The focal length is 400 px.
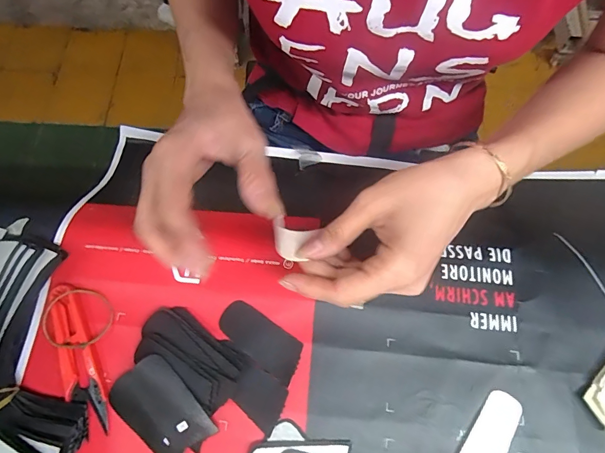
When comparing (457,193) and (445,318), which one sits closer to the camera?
(457,193)

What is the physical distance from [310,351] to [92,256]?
0.202 m

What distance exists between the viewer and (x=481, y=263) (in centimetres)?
33.8

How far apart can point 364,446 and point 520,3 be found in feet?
1.022

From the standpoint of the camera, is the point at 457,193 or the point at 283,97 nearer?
the point at 457,193

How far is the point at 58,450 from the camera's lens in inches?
10.21

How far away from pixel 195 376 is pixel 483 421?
0.216 m

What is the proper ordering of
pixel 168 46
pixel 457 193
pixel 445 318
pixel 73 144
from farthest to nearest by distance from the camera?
1. pixel 168 46
2. pixel 73 144
3. pixel 445 318
4. pixel 457 193

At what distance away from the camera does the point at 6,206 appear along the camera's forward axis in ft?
3.725

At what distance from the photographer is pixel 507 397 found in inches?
11.91

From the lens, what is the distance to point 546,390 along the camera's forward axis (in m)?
0.308

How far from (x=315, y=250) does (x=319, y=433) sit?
0.463 ft

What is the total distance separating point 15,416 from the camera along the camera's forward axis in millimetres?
271

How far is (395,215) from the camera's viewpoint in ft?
0.815

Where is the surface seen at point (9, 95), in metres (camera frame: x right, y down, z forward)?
(-0.985, -0.440, 1.289)

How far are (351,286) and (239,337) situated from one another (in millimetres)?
121

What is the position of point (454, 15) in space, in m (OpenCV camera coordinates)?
(0.095, -0.132, 0.252)

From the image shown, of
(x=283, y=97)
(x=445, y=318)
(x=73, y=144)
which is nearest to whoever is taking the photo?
(x=445, y=318)

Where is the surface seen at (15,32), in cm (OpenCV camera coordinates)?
(-100.7, -68.3, 134.8)

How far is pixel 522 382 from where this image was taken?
0.310 meters

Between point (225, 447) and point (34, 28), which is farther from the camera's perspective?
point (34, 28)

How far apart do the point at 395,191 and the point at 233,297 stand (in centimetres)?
15.8

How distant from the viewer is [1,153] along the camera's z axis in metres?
1.225
